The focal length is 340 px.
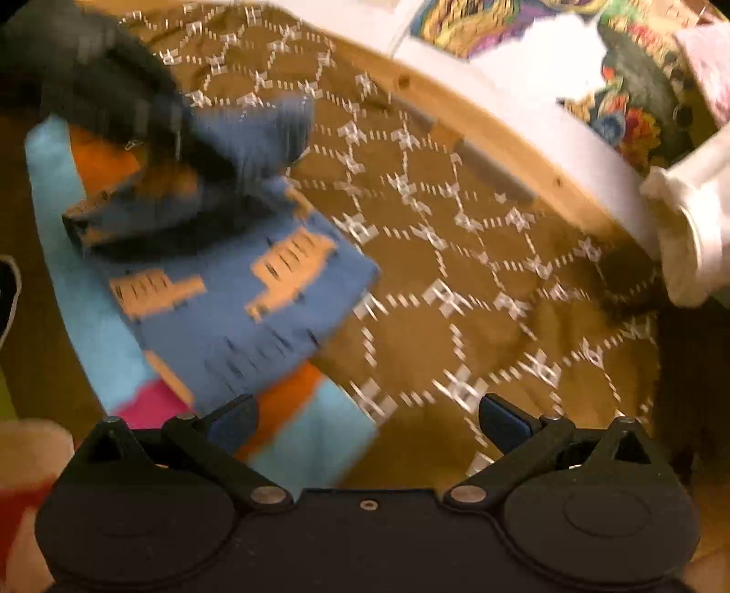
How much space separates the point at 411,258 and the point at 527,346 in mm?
125

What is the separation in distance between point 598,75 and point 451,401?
0.544m

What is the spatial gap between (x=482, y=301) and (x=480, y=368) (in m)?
0.069

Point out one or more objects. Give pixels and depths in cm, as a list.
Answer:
- brown cloth (479, 283): 30.7 cm
- pants (256, 292): 23.8 cm

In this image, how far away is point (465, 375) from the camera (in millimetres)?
248

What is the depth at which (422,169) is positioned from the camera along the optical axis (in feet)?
1.417

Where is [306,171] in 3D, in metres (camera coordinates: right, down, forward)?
(-0.072, -0.163, 0.360)

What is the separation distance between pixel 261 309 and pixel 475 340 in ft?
0.541

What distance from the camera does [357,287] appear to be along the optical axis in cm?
24.8

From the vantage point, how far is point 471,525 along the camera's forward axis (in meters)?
0.047

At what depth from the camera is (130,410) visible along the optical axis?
16.2 centimetres

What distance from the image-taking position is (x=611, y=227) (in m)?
0.388

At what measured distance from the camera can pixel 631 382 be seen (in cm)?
23.4

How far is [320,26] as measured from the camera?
1.739 ft

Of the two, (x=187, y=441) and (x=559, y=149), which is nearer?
(x=187, y=441)

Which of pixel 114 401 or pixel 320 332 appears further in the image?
pixel 320 332

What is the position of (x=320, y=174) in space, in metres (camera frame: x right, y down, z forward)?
(-0.056, -0.161, 0.366)

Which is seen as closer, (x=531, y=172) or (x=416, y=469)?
(x=416, y=469)
